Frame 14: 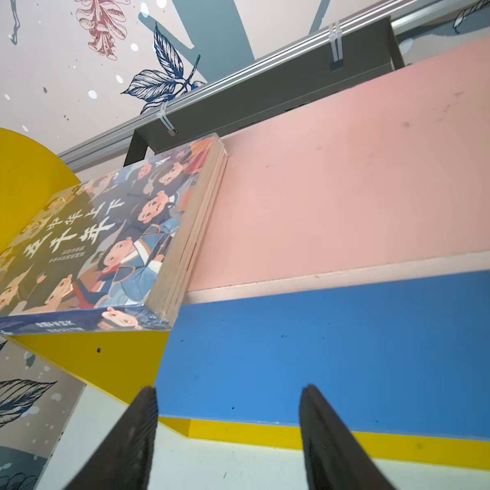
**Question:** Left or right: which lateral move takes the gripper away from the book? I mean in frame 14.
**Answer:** right

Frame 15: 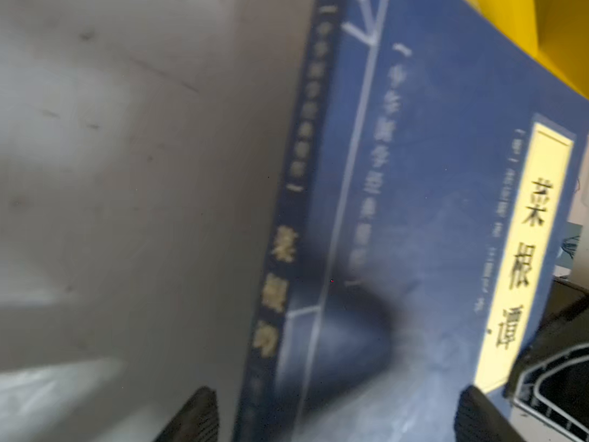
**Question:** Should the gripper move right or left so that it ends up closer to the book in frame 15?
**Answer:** right

